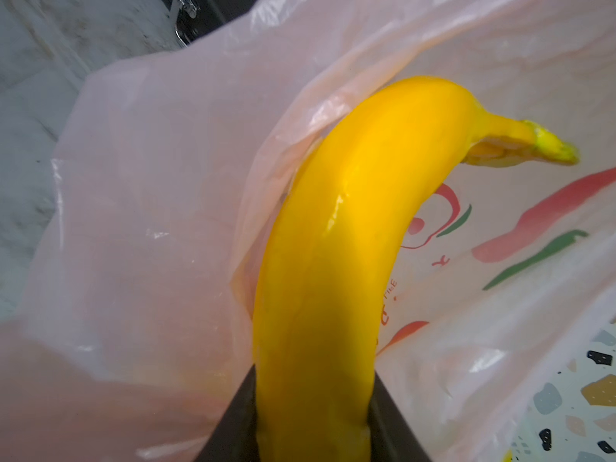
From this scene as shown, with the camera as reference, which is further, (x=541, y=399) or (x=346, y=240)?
(x=541, y=399)

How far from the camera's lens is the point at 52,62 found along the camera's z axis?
222 mm

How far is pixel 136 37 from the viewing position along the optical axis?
0.276 m

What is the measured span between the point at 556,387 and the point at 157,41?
0.791 meters

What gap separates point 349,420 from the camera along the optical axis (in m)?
0.061

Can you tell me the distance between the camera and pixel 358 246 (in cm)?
6.1

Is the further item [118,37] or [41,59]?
[118,37]

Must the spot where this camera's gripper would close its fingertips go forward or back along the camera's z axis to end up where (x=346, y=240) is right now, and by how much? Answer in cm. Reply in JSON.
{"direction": "back", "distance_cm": 3.6}

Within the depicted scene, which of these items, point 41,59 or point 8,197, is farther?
point 41,59

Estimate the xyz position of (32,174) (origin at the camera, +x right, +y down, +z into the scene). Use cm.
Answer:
(-20.3, -3.9, 19.4)

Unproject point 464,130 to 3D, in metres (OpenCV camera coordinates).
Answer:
(0.048, -0.029, 0.079)

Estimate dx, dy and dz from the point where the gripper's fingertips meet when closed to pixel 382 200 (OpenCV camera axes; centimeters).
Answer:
(1.6, -5.7, -3.2)

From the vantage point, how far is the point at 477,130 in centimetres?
8.1

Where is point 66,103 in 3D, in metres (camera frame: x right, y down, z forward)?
(-0.203, -0.100, 0.220)

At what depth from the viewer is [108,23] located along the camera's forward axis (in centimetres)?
26.1

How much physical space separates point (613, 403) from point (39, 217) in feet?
2.545

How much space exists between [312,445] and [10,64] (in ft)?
1.052

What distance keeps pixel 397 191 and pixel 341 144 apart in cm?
1.8

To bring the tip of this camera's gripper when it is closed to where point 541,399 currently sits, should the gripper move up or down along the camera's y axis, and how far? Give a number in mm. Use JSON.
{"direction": "down", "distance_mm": 245}

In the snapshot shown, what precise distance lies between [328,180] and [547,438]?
2.359 feet

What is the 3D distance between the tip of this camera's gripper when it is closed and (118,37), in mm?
346

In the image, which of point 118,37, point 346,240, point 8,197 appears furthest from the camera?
point 118,37

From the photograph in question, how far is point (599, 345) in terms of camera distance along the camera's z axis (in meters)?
0.415

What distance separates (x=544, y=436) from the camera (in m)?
0.483

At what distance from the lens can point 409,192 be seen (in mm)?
68

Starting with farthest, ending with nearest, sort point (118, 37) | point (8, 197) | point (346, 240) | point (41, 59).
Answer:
point (118, 37) > point (41, 59) > point (8, 197) > point (346, 240)

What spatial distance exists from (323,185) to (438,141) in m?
0.038
